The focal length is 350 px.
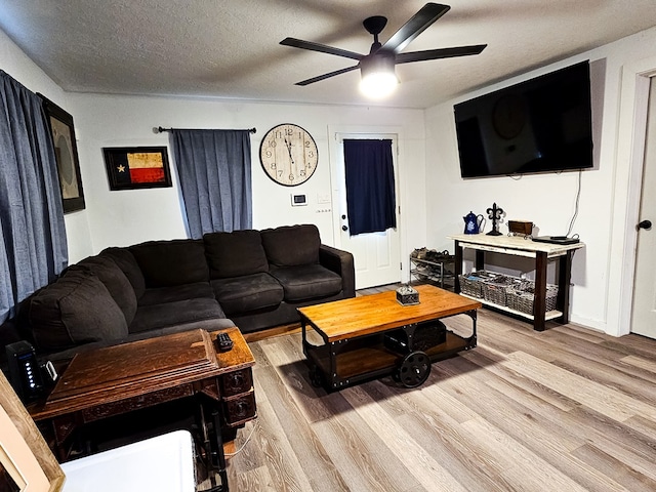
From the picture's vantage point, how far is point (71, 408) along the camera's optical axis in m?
1.28

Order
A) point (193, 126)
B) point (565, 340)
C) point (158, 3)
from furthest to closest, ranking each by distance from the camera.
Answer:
point (193, 126), point (565, 340), point (158, 3)

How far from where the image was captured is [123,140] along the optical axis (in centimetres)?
352

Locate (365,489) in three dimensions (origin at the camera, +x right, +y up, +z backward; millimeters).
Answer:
(168, -1091, -1566)

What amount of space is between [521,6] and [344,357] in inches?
98.4

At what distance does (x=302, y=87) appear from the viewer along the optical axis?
3.50 meters

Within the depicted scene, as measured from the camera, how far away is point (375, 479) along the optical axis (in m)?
1.62

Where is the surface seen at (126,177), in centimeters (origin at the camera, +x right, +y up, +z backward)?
(-206, 70, -357)

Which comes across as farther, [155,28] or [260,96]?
[260,96]

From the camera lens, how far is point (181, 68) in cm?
282

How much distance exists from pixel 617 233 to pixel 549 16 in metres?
1.77

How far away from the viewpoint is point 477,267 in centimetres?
411

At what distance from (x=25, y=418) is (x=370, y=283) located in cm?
410

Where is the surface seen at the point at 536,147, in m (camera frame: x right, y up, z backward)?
(1.95, 0.93, -3.27)

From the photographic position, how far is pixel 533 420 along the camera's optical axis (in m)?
1.94

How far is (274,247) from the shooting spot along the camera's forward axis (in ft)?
12.6

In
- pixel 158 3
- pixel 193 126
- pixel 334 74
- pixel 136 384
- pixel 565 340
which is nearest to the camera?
pixel 136 384

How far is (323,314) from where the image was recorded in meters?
2.47

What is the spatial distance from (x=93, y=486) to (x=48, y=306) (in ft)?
3.64

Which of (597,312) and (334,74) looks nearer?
(334,74)

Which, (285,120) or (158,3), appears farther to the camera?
(285,120)

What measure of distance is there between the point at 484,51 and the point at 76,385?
11.0ft

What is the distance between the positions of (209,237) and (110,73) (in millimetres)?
1626
